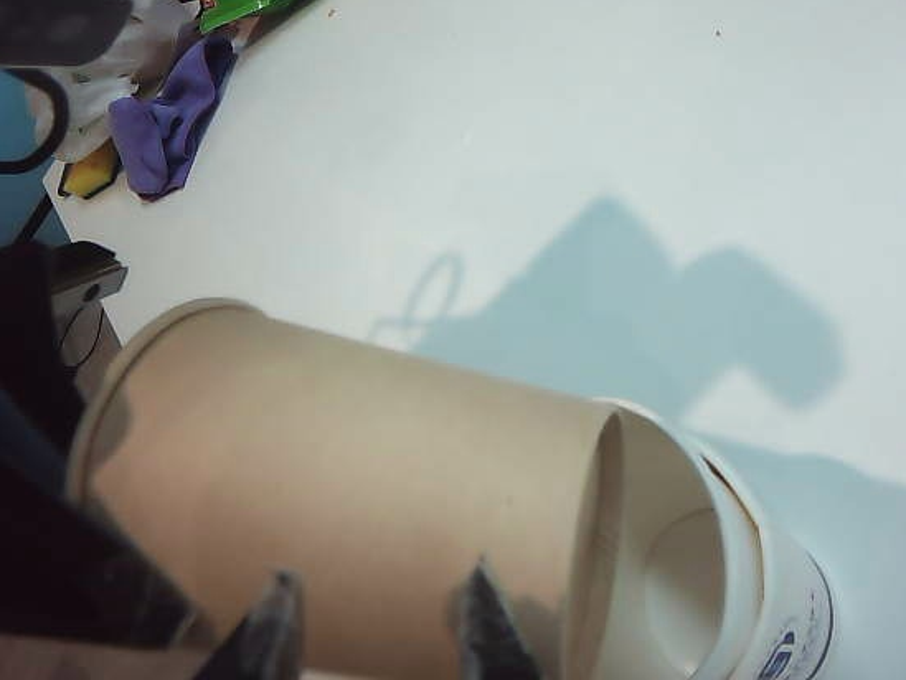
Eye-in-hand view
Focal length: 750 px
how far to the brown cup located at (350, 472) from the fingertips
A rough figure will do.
The brown cup located at (350, 472) is located 4 cm from the end effector's fingertips.
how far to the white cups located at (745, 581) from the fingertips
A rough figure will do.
The white cups located at (745, 581) are located 10 cm from the end effector's fingertips.
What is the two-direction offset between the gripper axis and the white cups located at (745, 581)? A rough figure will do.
Aligning the claw with the white cups located at (745, 581) in the gripper's frame takes 7 cm right and 6 cm down.
